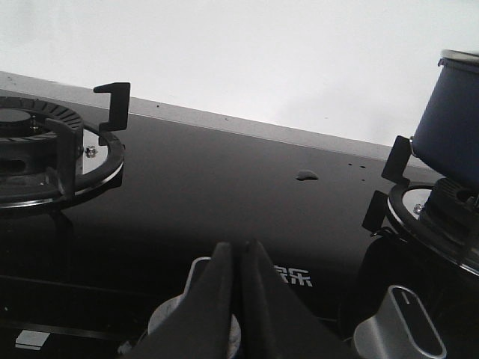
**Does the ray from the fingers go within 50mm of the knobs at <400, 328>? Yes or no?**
No.

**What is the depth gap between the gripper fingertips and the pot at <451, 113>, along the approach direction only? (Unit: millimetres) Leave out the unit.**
203

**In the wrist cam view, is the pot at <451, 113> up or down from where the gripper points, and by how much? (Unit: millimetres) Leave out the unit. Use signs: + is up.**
+4

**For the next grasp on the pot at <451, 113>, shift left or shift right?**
right

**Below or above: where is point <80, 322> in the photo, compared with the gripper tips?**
Below.

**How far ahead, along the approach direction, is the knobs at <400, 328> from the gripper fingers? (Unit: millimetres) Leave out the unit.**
27

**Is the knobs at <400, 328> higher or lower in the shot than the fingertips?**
Lower.

